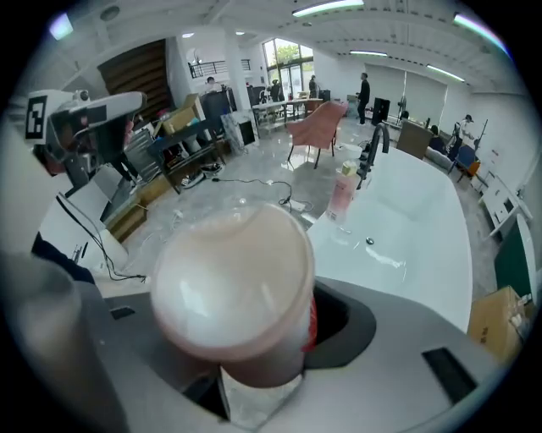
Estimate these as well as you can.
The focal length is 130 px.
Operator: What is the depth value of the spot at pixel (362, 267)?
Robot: About 71.8 centimetres
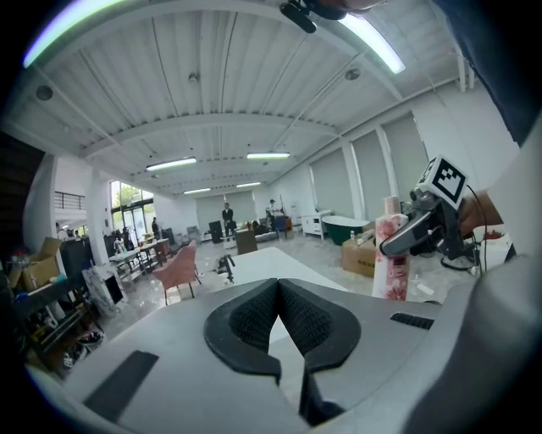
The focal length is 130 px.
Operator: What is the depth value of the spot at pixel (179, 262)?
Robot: About 162.3 centimetres
